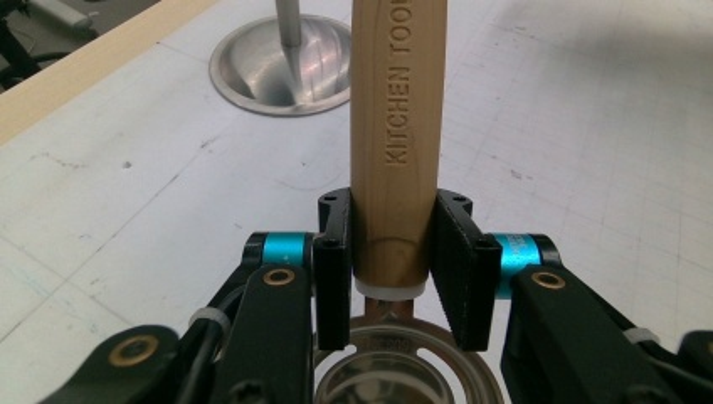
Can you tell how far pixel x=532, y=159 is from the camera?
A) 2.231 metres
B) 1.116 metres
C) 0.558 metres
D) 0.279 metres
D

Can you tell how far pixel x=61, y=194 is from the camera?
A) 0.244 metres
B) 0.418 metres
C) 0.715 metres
A

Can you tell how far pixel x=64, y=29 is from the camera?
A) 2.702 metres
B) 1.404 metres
B

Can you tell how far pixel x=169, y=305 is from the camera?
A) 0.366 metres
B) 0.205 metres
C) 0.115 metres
B

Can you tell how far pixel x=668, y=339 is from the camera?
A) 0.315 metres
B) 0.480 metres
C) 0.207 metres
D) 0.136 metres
C

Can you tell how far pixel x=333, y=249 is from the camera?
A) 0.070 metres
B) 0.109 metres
A

